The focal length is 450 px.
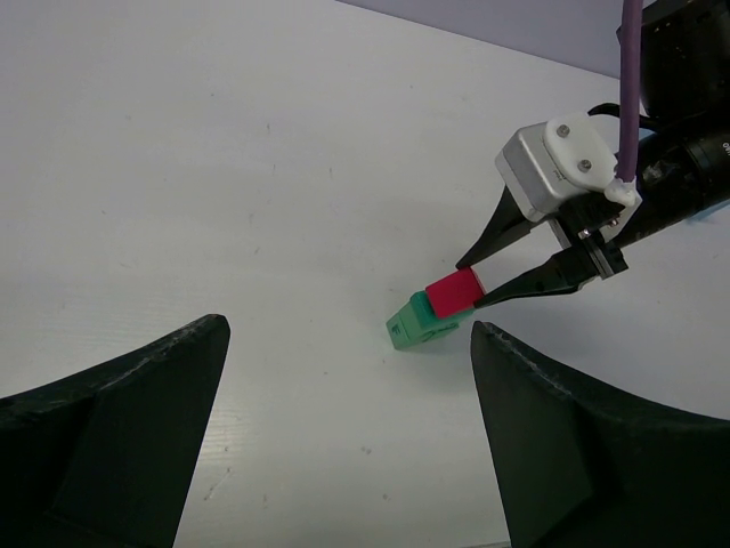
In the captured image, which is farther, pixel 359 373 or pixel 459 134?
pixel 459 134

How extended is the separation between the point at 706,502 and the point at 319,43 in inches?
25.49

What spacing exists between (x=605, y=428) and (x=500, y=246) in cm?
29.4

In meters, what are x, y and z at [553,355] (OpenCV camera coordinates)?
(0.212, 0.087, 0.501)

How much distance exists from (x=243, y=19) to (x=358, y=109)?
187 millimetres

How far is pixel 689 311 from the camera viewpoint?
60.6 centimetres

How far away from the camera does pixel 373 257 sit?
478 millimetres

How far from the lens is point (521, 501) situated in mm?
100

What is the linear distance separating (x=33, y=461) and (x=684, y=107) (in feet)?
1.012

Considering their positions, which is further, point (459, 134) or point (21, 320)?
point (459, 134)

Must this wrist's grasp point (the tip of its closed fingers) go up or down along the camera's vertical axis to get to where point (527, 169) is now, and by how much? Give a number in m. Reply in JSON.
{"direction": "up", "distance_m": 0.068}

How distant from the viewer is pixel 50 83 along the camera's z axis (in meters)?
0.442

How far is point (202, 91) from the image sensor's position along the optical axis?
1.632ft

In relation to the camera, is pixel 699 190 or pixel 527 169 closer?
pixel 527 169

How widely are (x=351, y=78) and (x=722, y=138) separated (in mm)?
445

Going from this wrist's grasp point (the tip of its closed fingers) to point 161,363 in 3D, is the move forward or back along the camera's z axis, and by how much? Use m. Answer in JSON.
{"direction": "back", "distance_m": 0.046}

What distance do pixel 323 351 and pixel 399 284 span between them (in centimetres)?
11.3

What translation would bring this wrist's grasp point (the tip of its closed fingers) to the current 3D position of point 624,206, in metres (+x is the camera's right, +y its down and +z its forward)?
(0.128, -0.050, 0.059)

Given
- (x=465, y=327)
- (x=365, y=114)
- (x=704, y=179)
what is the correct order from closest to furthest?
(x=704, y=179) < (x=465, y=327) < (x=365, y=114)

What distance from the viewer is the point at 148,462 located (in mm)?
98

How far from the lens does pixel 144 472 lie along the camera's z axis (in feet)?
0.315

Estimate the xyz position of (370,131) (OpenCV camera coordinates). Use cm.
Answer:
(0.6, -18.1, 55.5)

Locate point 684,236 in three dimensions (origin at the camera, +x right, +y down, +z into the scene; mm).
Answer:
(487, -63, 675)

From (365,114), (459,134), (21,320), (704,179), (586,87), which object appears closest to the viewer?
(704,179)

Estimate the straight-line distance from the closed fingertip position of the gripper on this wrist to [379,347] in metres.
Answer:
0.292

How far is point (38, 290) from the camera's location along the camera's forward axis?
36.0cm

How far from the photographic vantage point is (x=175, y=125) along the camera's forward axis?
1.536ft
